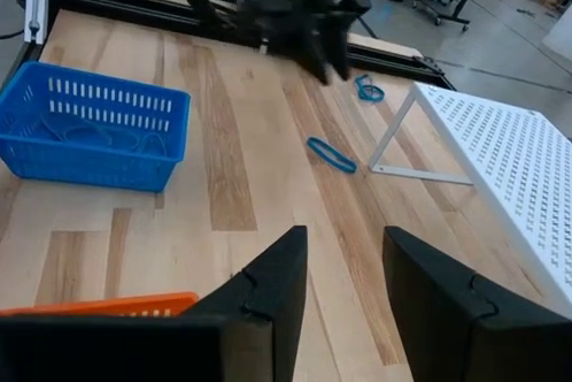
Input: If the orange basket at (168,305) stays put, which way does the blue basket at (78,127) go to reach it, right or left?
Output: right
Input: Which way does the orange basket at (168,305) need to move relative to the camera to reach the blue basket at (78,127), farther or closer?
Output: farther
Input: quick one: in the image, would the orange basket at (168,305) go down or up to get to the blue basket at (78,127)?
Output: up
